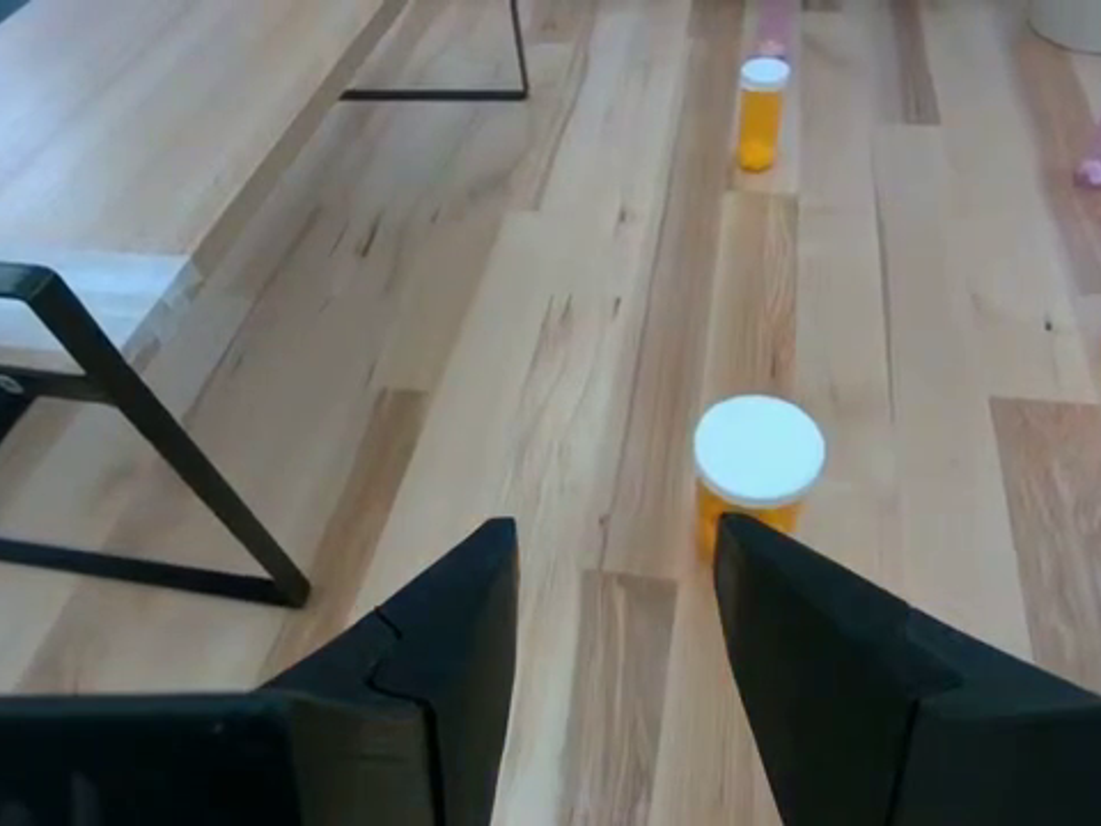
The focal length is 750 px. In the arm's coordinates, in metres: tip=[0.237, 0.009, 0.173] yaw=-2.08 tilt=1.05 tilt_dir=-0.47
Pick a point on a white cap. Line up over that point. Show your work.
White cap: pixel (755, 439)
Where the gripper would land: (620, 824)
Offset right in the picture ≈ 0.055 m
Offset up in the picture ≈ 0.107 m
Picture right, in the arm's axes = (cos(yaw), sin(yaw)) = (cos(-2.08), sin(-2.08)) = (-0.487, -0.873)
Picture up, in the arm's axes = (-sin(yaw), cos(yaw)) = (0.873, -0.487)
Move = offset right × picture right + offset up × picture up = 0.055 × (-0.487, -0.873) + 0.107 × (0.873, -0.487) = (0.067, -0.100) m
Target = tip + move = (0.237, 0.009) + (0.067, -0.100) = (0.304, -0.091) m
Distance to move = √(0.067² + (-0.100)²) = 0.120 m
Lined up before the move (within 0.02 m)? 0.120 ≥ 0.02, so no
